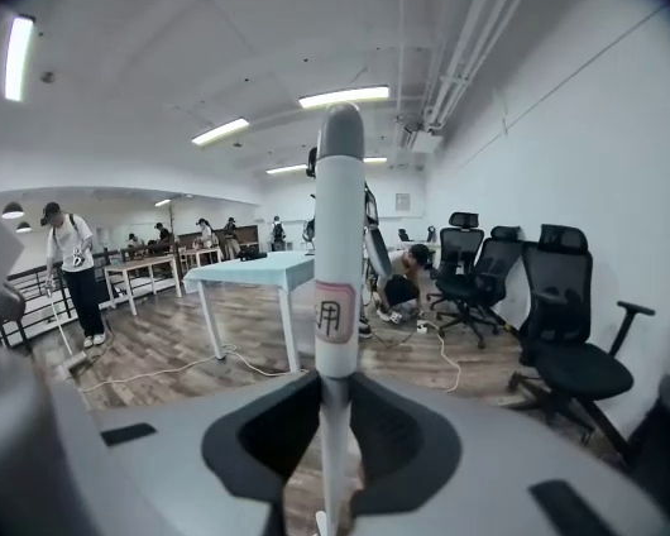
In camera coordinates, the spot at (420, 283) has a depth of 337 cm.
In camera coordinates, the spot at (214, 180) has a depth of 438 cm.
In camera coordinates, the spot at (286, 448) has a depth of 7 cm.
